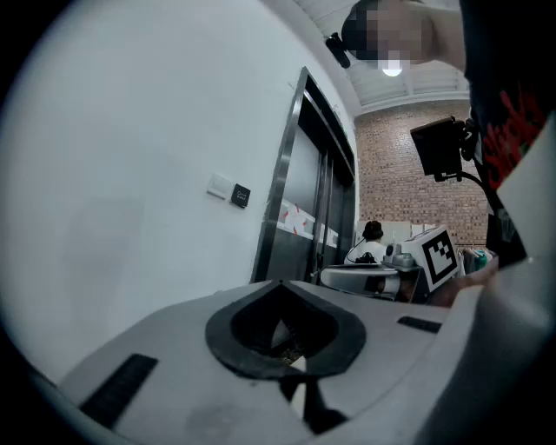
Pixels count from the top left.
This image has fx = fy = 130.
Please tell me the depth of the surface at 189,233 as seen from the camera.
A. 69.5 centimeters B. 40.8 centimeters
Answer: B
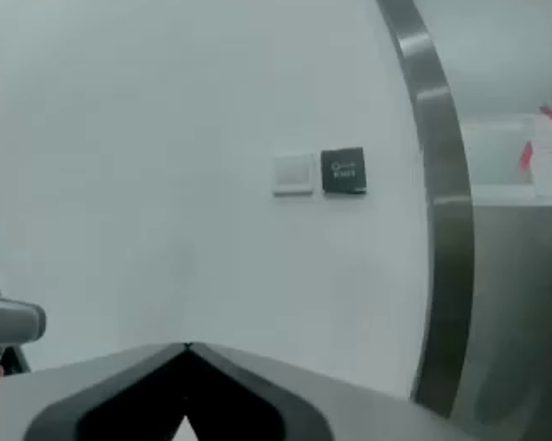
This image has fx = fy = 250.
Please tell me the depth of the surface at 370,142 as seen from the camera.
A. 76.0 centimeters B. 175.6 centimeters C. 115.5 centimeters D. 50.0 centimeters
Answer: D
